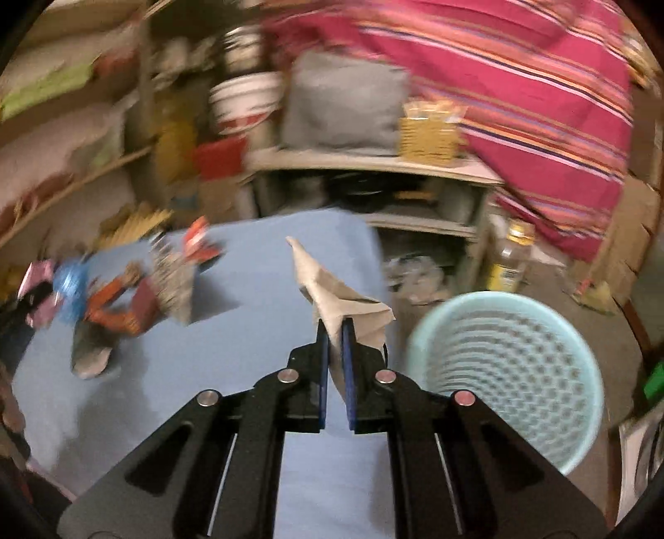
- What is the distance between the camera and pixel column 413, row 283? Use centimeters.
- The depth is 94.0 centimeters.
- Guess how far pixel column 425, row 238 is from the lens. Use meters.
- About 1.022 meters.
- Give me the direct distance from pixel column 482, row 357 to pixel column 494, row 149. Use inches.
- 34.1 inches or so.
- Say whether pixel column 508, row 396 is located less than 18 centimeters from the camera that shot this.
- No
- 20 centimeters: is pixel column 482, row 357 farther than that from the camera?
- Yes
